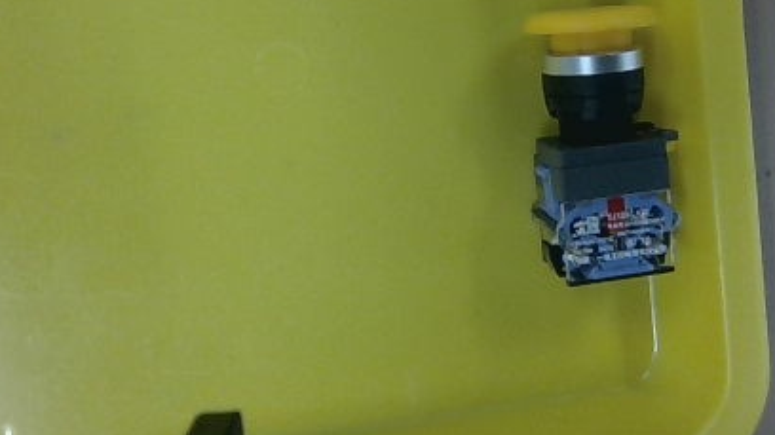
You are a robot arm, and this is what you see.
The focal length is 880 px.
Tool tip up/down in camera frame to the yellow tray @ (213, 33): up
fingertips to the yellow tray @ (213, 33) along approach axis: 106 millimetres
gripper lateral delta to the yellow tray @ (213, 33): left: 79 millimetres
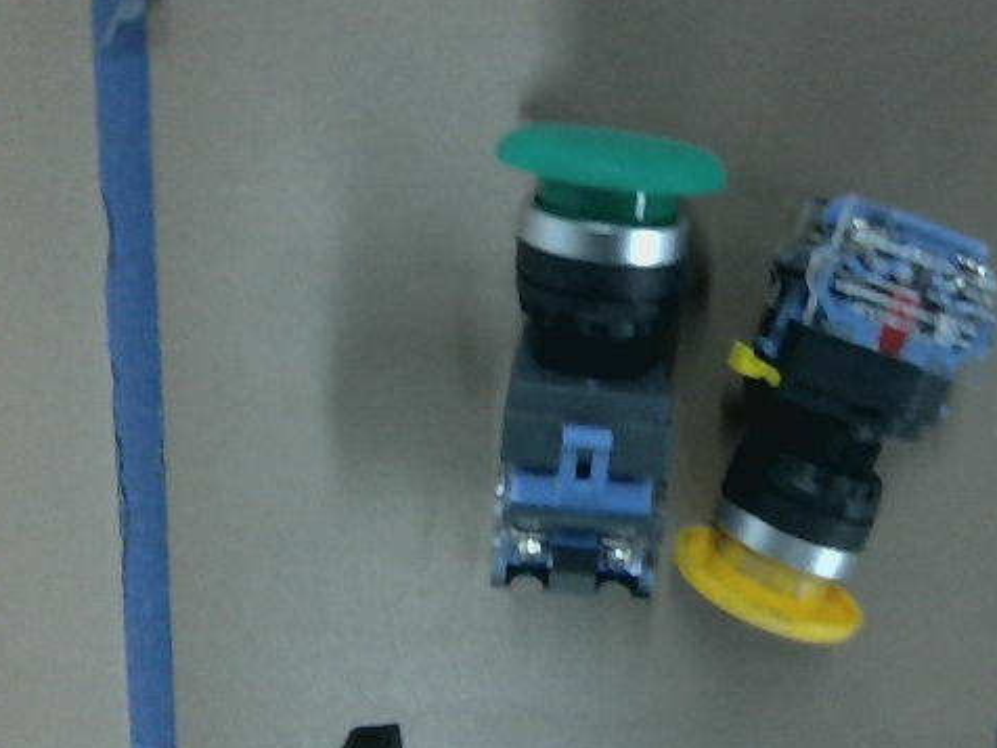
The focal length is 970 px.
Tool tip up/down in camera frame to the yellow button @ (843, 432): up
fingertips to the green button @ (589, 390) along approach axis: 27 millimetres
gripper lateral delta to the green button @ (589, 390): left: 18 millimetres
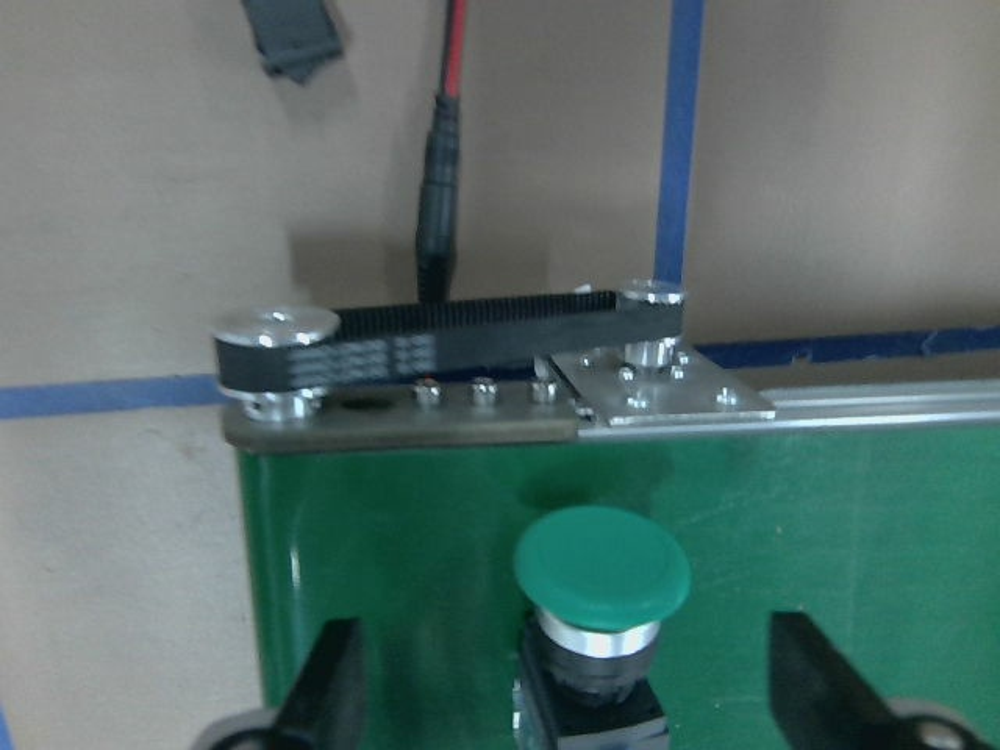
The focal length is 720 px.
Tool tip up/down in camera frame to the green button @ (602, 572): up
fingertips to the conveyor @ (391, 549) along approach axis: 16 millimetres
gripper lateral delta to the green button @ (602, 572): right: 9 millimetres
